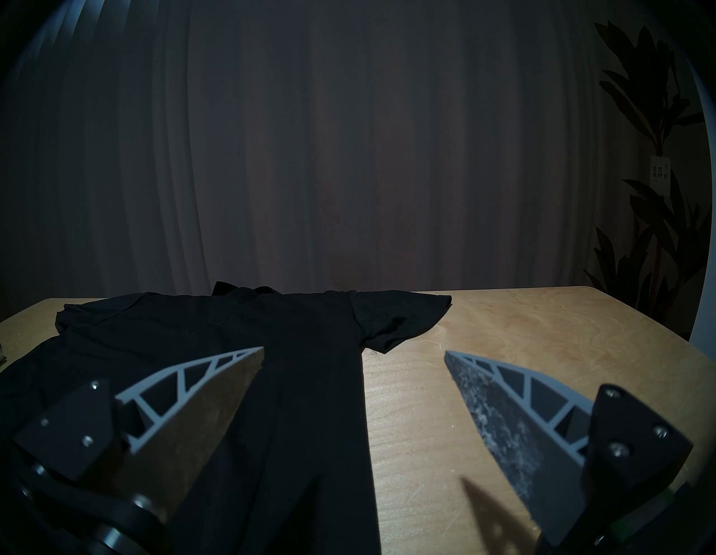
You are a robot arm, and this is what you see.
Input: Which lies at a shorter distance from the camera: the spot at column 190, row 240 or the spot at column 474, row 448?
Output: The spot at column 474, row 448.
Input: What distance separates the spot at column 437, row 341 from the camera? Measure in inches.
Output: 12.1 in.
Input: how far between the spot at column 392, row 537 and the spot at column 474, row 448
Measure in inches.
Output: 3.3 in.
